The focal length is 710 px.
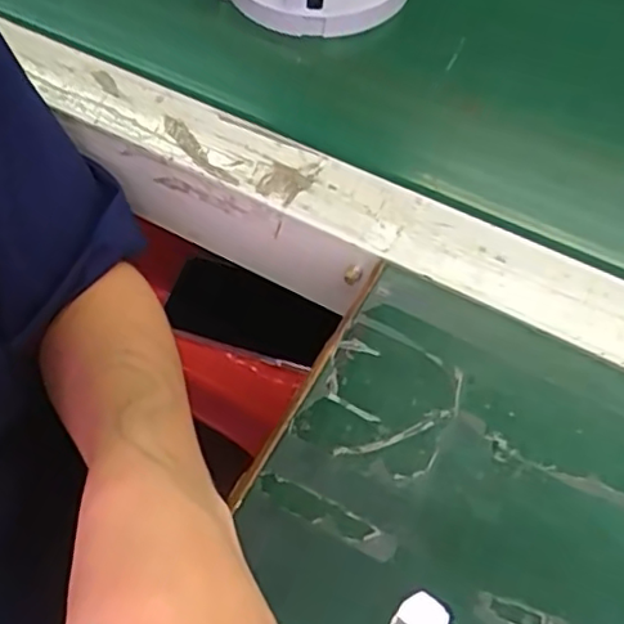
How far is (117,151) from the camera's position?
33.7cm

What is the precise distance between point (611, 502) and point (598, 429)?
2.5 centimetres

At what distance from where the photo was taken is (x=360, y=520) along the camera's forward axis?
0.814 ft

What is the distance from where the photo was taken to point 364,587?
0.239m

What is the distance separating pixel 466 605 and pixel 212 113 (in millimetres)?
236

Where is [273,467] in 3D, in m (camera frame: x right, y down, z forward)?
(-0.014, 0.056, 0.255)

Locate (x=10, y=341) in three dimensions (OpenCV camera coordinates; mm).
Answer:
(-129, 13, 293)

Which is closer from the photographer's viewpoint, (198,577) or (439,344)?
(198,577)

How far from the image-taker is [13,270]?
27.3 cm

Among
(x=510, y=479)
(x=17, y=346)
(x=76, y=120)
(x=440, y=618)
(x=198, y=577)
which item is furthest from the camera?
(x=76, y=120)

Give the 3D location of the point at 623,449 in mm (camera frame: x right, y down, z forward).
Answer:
(108, 49, 265)

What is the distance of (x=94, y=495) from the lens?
0.200 metres

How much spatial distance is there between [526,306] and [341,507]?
10.9 centimetres

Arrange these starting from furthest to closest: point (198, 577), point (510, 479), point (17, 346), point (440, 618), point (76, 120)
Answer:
1. point (76, 120)
2. point (17, 346)
3. point (510, 479)
4. point (440, 618)
5. point (198, 577)

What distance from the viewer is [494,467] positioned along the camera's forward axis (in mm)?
263

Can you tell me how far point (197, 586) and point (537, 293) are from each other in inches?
7.13

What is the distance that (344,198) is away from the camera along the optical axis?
0.318 m

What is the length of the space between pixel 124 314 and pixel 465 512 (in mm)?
160

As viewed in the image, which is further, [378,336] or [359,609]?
[378,336]

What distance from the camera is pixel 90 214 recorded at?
0.312m

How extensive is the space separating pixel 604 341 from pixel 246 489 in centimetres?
14.7

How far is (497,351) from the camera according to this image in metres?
0.282

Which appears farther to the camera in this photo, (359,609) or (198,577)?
(359,609)
